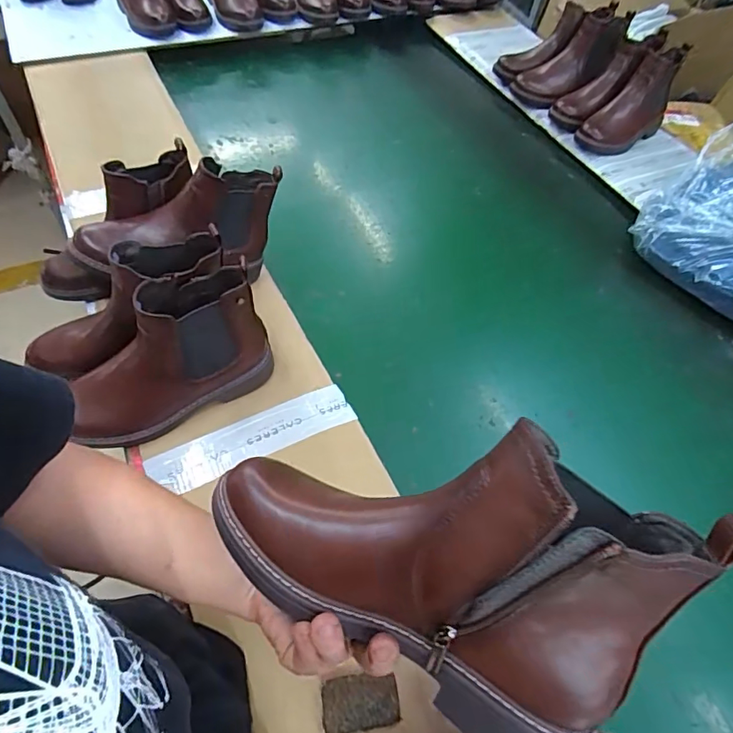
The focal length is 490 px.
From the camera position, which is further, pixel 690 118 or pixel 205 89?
pixel 690 118

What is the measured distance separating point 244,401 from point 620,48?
1036 mm

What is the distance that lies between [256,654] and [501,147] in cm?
98.8

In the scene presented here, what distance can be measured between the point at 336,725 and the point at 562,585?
31.8 cm

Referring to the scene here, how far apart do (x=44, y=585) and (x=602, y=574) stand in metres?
0.254

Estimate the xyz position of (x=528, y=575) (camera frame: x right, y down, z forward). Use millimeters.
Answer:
(81, 105, 247)

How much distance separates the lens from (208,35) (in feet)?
3.697

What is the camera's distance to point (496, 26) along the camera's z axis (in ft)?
4.300

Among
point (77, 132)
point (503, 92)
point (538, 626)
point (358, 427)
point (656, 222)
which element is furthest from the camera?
point (503, 92)

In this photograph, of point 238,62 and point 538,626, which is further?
point 238,62

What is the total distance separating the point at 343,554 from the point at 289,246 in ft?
2.114

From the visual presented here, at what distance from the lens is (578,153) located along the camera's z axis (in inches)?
39.77

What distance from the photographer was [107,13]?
1.201m

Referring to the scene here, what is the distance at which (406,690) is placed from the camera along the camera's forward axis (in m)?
0.470

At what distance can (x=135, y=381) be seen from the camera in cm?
54.9

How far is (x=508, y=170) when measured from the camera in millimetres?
981

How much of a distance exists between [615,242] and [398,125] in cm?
50.5

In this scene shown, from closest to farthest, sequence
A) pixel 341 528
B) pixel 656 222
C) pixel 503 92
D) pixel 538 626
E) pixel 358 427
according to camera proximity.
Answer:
pixel 538 626 < pixel 341 528 < pixel 358 427 < pixel 656 222 < pixel 503 92

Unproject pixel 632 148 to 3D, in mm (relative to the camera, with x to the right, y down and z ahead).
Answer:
(558, -456, 1031)

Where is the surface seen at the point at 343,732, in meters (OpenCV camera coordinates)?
(-0.021, 0.333, 0.447)

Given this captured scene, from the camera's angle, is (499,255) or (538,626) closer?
(538,626)

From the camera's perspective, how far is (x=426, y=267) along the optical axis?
87.7cm

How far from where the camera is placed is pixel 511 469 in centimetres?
25.9
